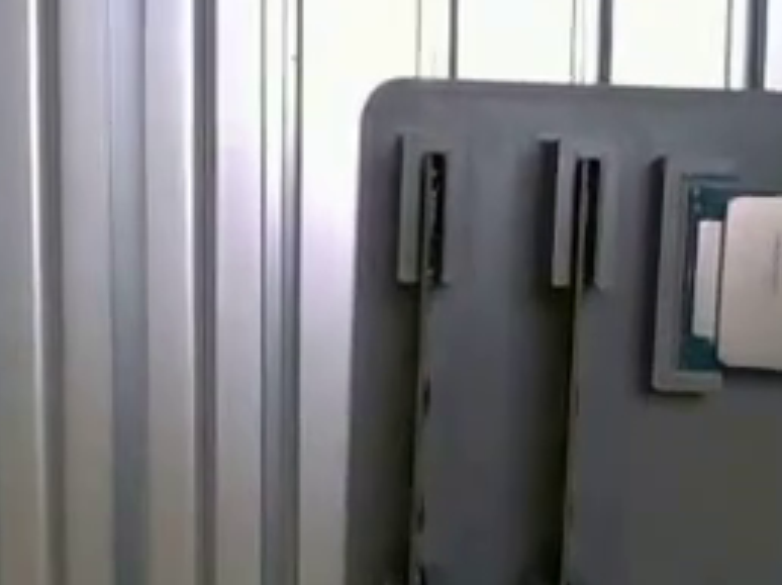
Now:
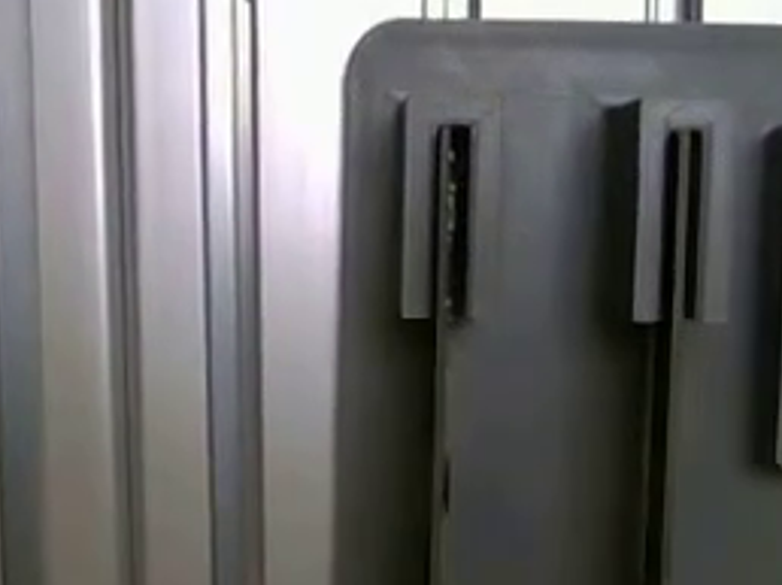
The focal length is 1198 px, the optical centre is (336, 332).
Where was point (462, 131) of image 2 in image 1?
[440, 157]
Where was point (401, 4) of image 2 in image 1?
[401, 66]
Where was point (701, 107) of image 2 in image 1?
[599, 144]
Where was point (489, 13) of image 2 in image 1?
[462, 74]
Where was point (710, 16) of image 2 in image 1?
[615, 78]
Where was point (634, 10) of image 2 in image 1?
[562, 72]
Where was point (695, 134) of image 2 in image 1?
[594, 162]
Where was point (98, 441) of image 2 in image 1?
[184, 367]
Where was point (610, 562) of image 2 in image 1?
[540, 455]
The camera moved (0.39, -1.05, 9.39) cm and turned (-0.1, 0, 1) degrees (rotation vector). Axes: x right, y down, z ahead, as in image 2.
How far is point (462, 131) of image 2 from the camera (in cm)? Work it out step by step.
In image 1: (440, 157)
Lens distortion: small
Without the rotation = (440, 157) rotated by (0.1, 0, -1) degrees = (437, 153)
Disparity in x = 437 - 462 = -25 px
Pixels from centre = 437 - 336 = 101 px
Depth = (focal length × move right - pixels from centre × move ahead) / disparity = (1198 × 0.39 - 101 × 9.39) / (-25) = (467.22 - 948.39) / (-25) = -481.17 / (-25) = 19.2 cm
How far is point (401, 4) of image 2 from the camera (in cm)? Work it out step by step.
In image 1: (401, 66)
Lens distortion: small
Without the rotation = (401, 66) rotated by (0.1, 0, -1) degrees = (396, 63)
Disparity in y = 63 - 4 = 59 px
Pixels from centre = 63 - 332 = -269 px
Depth = (focal length × move down - pixels from centre × move ahead) / disparity = (1198 × (-1.05) - (-269) × 9.39) / 59 = (-1257.9 - (-2525.91)) / 59 = 1268.01 / 59 = 21.5 cm
